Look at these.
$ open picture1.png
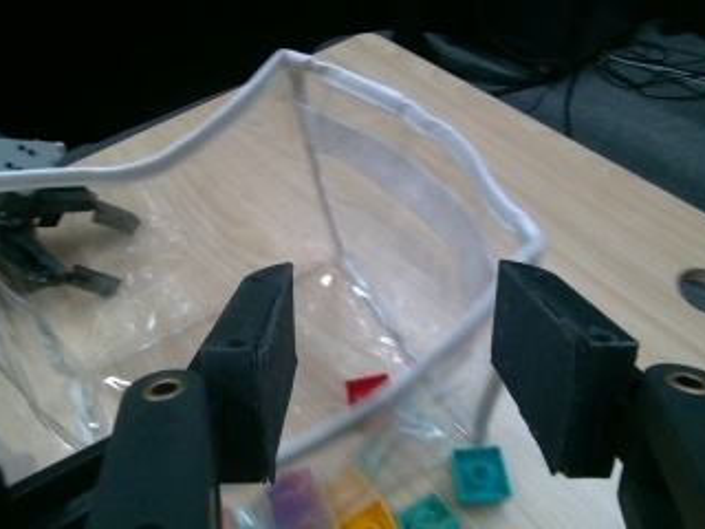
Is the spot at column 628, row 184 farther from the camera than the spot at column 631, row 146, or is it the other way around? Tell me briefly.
The spot at column 631, row 146 lies farther out.
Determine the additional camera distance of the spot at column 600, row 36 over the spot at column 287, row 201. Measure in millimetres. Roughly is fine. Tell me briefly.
The spot at column 600, row 36 sits 1148mm further back.
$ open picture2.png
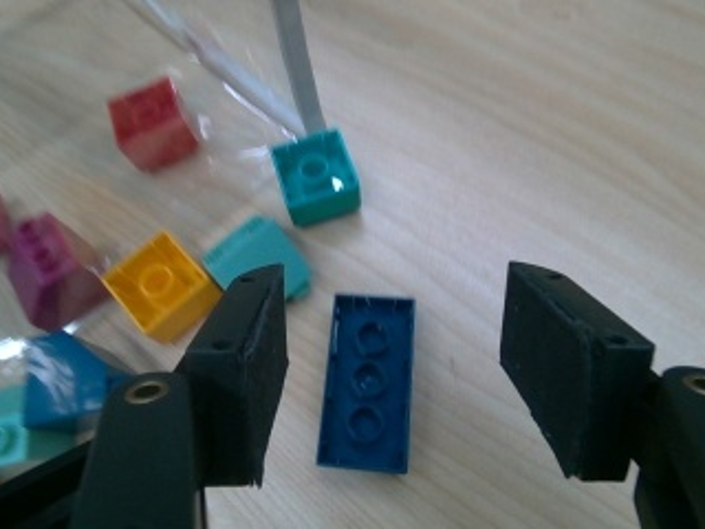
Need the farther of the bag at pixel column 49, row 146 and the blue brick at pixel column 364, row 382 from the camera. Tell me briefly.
Probably the bag.
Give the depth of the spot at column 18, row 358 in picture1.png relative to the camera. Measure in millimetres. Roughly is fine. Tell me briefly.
The depth is 393mm.
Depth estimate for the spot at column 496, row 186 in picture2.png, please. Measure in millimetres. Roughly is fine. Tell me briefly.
About 220mm from the camera.
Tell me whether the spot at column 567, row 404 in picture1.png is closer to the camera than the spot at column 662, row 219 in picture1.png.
Yes.
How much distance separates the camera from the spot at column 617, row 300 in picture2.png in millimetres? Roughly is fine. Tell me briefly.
Roughly 195mm from the viewpoint.
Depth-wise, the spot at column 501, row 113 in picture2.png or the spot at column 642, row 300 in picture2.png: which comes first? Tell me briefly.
The spot at column 642, row 300 in picture2.png is closer.
